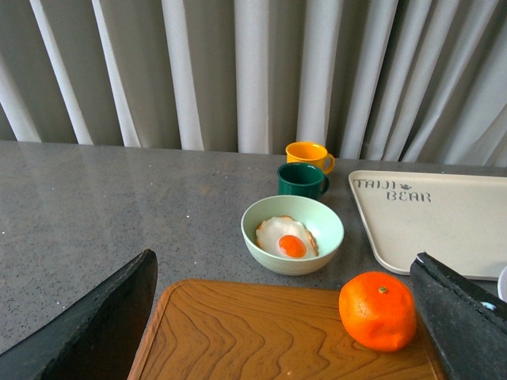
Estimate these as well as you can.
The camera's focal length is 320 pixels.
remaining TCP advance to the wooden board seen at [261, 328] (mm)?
About 135 mm
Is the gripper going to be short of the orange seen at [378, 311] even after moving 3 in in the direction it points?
Yes
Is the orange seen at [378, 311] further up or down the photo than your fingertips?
Down
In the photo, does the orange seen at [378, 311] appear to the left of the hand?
No
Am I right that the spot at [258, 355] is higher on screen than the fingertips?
No
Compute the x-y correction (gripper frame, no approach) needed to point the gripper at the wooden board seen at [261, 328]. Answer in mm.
Right by 1 mm and down by 213 mm
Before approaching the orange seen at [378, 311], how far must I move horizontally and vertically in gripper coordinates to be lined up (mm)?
Right by 104 mm and down by 164 mm
